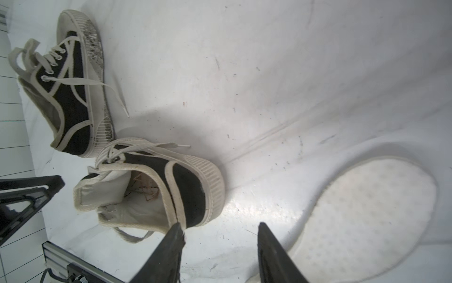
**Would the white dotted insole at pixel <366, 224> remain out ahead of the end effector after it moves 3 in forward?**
Nope

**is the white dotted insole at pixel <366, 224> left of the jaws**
Nope

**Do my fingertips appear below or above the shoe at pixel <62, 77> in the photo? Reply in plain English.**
In the photo, the fingertips are below the shoe at pixel <62, 77>.

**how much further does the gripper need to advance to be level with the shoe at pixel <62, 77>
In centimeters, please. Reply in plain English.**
Projected onto the approach axis, the distance from the fingertips to the shoe at pixel <62, 77> comes to 19.7 cm.

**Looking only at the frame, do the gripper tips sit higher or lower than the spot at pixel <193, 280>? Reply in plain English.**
The gripper tips are higher in the frame.

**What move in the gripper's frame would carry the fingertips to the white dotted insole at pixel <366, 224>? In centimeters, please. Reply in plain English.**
Using the gripper's own axes, the move from the fingertips to the white dotted insole at pixel <366, 224> is 13.8 cm right, 4.5 cm down and 4.0 cm forward.

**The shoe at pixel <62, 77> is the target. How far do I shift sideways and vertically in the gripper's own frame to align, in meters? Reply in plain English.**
In the gripper's own frame, pointing the fingers straight at the shoe at pixel <62, 77> calls for a shift of 0.248 m left and 0.061 m up.

